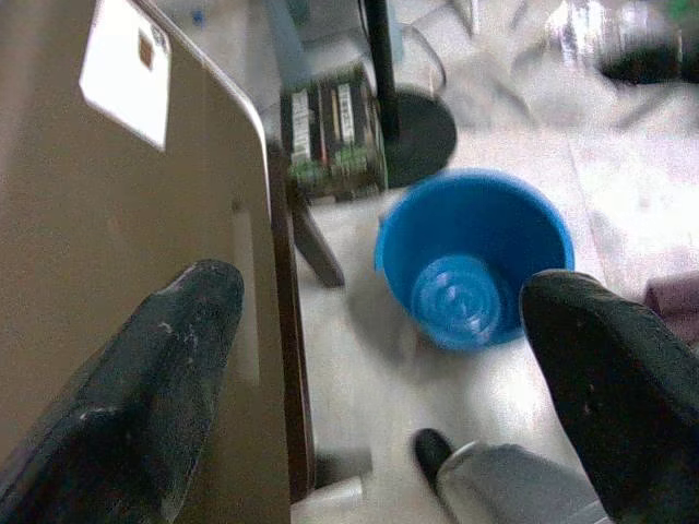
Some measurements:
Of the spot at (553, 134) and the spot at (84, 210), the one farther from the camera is the spot at (553, 134).
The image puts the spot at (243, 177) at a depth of 13.3 in.
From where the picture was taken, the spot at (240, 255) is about 12.0 in away.
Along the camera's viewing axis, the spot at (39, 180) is 7.5 in out.
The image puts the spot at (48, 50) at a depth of 8.4 in.
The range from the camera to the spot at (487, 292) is 32.7 in.
